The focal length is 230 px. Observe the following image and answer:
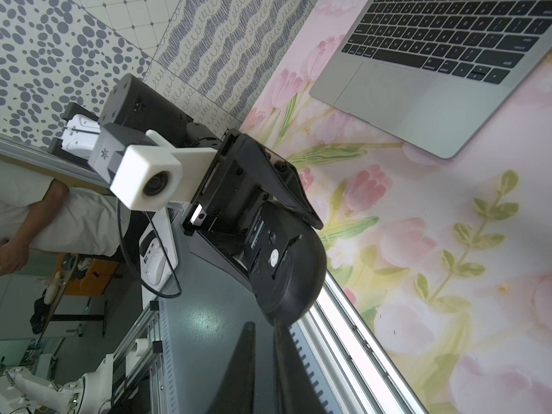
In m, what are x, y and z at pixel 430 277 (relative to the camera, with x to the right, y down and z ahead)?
(0.179, 0.076, 0.285)

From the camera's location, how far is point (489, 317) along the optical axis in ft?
0.807

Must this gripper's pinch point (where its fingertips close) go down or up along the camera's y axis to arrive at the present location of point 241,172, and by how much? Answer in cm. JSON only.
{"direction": "up", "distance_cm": 7.7}

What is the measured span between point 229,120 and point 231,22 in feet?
0.764

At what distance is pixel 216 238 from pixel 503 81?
36.1 centimetres

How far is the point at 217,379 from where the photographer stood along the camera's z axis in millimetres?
464

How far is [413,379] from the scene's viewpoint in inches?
10.73

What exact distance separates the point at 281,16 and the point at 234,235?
0.634 m

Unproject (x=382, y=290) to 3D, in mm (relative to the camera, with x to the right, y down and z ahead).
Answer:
(137, 102, 314)

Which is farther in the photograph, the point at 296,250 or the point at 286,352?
the point at 296,250

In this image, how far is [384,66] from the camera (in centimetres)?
39.2

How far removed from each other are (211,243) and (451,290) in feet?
0.868

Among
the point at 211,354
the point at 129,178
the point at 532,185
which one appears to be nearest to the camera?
the point at 129,178

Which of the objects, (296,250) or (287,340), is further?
(296,250)

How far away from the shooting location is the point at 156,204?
5.82 inches

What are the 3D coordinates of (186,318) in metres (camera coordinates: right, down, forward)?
(-0.235, 0.271, 0.597)

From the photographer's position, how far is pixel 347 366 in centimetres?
31.8

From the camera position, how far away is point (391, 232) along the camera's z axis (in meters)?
0.326

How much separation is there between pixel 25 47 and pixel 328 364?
77.5 centimetres

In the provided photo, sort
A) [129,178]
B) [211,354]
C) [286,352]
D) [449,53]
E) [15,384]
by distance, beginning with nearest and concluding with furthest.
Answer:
[286,352]
[129,178]
[449,53]
[211,354]
[15,384]

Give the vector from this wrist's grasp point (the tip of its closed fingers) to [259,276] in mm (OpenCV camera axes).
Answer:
(-7, -4, 65)

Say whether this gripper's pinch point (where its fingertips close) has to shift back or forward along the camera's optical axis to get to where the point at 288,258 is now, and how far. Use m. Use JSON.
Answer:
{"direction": "forward", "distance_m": 0.040}

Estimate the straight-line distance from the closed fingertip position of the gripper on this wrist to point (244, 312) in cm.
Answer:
40.3

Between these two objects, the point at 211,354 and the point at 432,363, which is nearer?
the point at 432,363

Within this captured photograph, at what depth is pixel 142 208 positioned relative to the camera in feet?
0.459

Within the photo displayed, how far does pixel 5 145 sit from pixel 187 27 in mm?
487

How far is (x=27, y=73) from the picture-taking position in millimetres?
452
